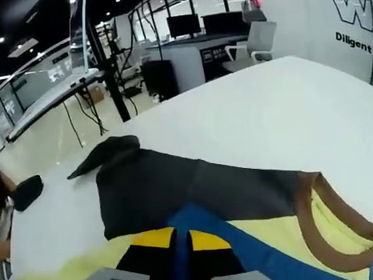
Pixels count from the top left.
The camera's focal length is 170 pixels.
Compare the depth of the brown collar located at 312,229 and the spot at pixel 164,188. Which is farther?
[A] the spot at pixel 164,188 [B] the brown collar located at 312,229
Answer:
A
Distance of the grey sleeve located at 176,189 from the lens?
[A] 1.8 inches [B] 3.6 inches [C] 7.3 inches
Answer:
C
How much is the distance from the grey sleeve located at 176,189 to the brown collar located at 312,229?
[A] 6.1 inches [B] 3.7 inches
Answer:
A
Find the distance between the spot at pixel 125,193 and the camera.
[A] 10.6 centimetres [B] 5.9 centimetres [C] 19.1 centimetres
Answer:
C
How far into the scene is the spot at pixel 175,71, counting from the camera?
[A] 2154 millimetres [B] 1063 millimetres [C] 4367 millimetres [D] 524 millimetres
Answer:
A
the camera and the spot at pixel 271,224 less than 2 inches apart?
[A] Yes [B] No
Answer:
B
